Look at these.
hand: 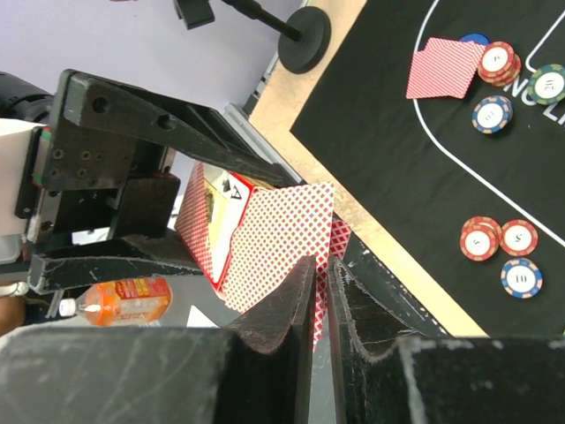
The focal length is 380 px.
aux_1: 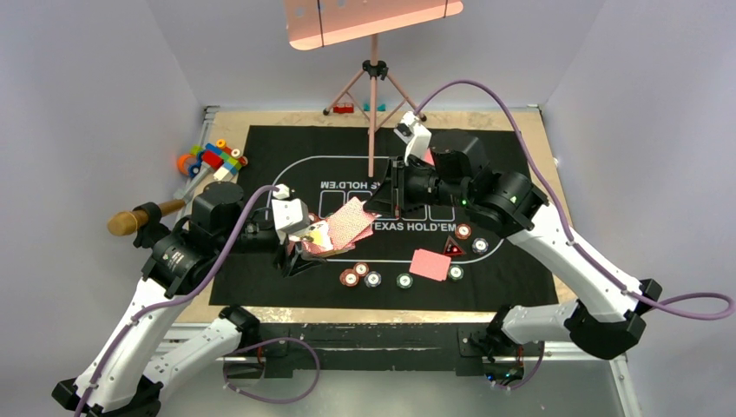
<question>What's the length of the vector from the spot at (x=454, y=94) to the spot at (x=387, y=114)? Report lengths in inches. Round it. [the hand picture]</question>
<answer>4 inches</answer>
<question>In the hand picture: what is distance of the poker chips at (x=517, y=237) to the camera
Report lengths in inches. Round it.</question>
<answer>15 inches</answer>
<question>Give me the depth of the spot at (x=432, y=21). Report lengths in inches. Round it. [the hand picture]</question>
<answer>19 inches</answer>
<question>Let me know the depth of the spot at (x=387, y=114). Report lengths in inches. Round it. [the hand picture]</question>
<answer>21 inches</answer>
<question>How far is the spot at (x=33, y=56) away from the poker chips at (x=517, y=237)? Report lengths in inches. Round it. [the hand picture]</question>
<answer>27 inches</answer>
